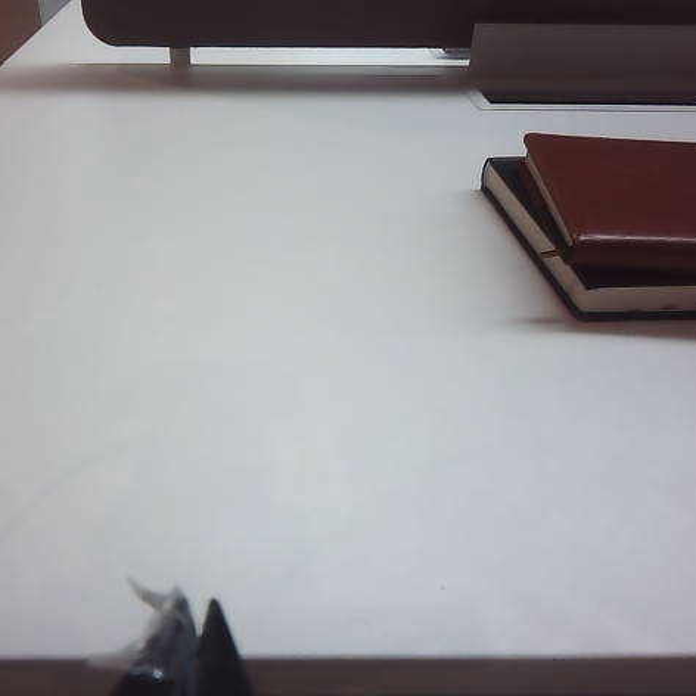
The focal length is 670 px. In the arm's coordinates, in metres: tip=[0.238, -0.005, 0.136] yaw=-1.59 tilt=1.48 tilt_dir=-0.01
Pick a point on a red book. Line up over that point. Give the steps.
Red book: pixel (630, 185)
Going straight down, the gripper lands: below the image
Offset right in the image ≈ 0.224 m
Offset up in the image ≈ 0.334 m
Image right, in the arm's axes = (cos(yaw), sin(yaw)) = (cos(-1.59), sin(-1.59)) = (-0.019, -1.000)
Image up, in the arm's axes = (-sin(yaw), cos(yaw)) = (1.000, -0.019)
Move = offset right * image right + offset up * image up = 0.224 * (-0.019, -1.000) + 0.334 * (1.000, -0.019) = (0.330, -0.230) m
New position = tip + move = (0.238, -0.005) + (0.330, -0.230) = (0.568, -0.235) m
Length of the move = sqrt(0.330^2 + (-0.230)^2) = 0.402 m
Already lined up (within 0.02 m)? 0.402 >= 0.02, so no
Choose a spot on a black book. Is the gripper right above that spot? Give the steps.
Black book: pixel (512, 190)
Going straight down, the gripper lands: below the image
Offset right in the image ≈ 0.171 m
Offset up in the image ≈ 0.378 m
Image right, in the arm's axes = (cos(yaw), sin(yaw)) = (cos(-1.59), sin(-1.59)) = (-0.019, -1.000)
Image up, in the arm's axes = (-sin(yaw), cos(yaw)) = (1.000, -0.019)
Move = offset right * image right + offset up * image up = 0.171 * (-0.019, -1.000) + 0.378 * (1.000, -0.019) = (0.375, -0.178) m
New position = tip + move = (0.238, -0.005) + (0.375, -0.178) = (0.613, -0.183) m
Length of the move = sqrt(0.375^2 + (-0.178)^2) = 0.415 m
Lined up (within 0.02 m)? 0.415 >= 0.02, so no
